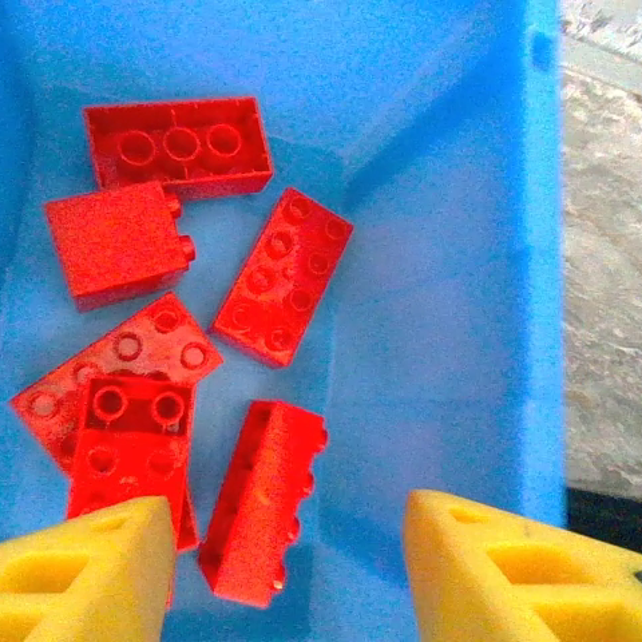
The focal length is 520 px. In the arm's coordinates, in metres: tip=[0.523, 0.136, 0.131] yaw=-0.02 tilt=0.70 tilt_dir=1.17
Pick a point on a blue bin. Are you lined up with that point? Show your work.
Blue bin: pixel (411, 113)
Spot straight below the gripper: (201, 472)
Offset right in the image ~ 0.061 m
Offset up in the image ~ 0.120 m
Image right, in the arm's axes = (cos(yaw), sin(yaw)) = (cos(-0.02), sin(-0.02)) = (1.000, -0.020)
Image up, in the arm's axes = (-sin(yaw), cos(yaw)) = (0.020, 1.000)
Move = offset right * image right + offset up * image up = 0.061 * (1.000, -0.020) + 0.120 * (0.020, 1.000) = (0.063, 0.119) m
New position = tip + move = (0.523, 0.136) + (0.063, 0.119) = (0.586, 0.255) m
Length of the move = sqrt(0.063**2 + 0.119**2) = 0.135 m
Lined up (within 0.02 m)? 0.135 >= 0.02, so no
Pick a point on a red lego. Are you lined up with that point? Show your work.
Red lego: pixel (253, 524)
Spot straight below the gripper: (201, 472)
Offset right in the image ~ 0.013 m
Offset up in the image ~ -0.015 m
Image right, in the arm's axes = (cos(yaw), sin(yaw)) = (cos(-0.02), sin(-0.02)) = (1.000, -0.020)
Image up, in the arm's axes = (-sin(yaw), cos(yaw)) = (0.020, 1.000)
Move = offset right * image right + offset up * image up = 0.013 * (1.000, -0.020) + (-0.015) * (0.020, 1.000) = (0.013, -0.015) m
New position = tip + move = (0.523, 0.136) + (0.013, -0.015) = (0.536, 0.121) m
Length of the move = sqrt(0.013**2 + (-0.015)**2) = 0.01985 m
Lined up (within 0.02 m)? 0.01985 < 0.02, so yes
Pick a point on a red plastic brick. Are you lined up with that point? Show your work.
Red plastic brick: pixel (265, 313)
Spot straight below the gripper: (201, 472)
Offset right in the image ~ 0.021 m
Offset up in the image ~ 0.057 m
Image right, in the arm's axes = (cos(yaw), sin(yaw)) = (cos(-0.02), sin(-0.02)) = (1.000, -0.020)
Image up, in the arm's axes = (-sin(yaw), cos(yaw)) = (0.020, 1.000)
Move = offset right * image right + offset up * image up = 0.021 * (1.000, -0.020) + 0.057 * (0.020, 1.000) = (0.022, 0.057) m
New position = tip + move = (0.523, 0.136) + (0.022, 0.057) = (0.545, 0.193) m
Length of the move = sqrt(0.022**2 + 0.057**2) = 0.061 m
Lined up (within 0.02 m)? 0.061 >= 0.02, so no
